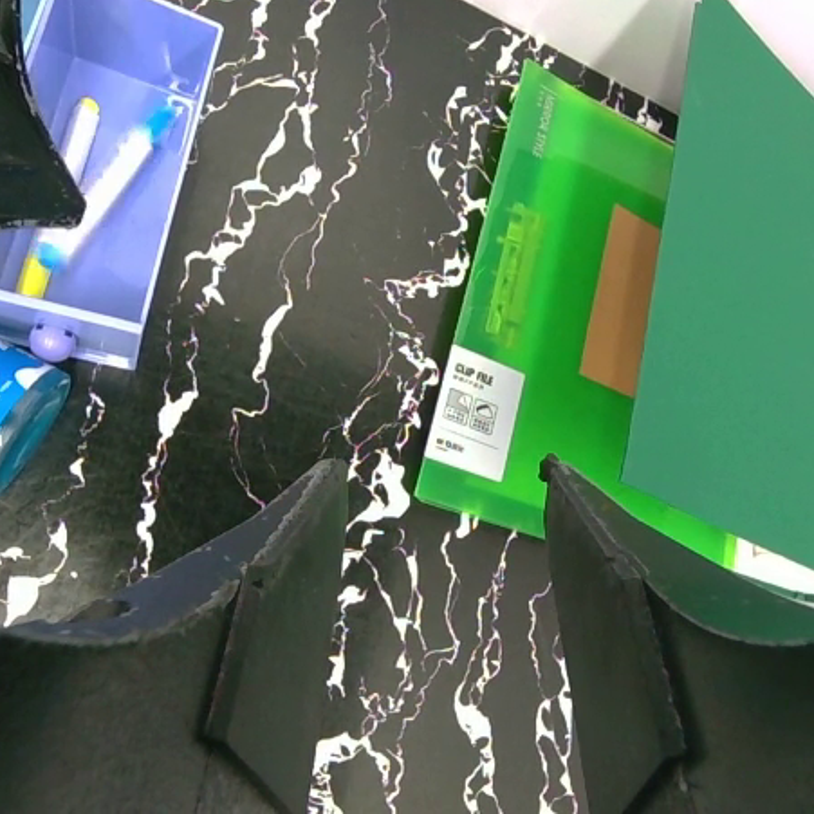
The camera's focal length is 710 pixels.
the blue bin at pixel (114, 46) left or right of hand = left
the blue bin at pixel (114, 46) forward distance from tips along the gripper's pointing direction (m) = 0.297
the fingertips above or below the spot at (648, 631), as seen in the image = above
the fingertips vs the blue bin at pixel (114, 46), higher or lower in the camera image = lower
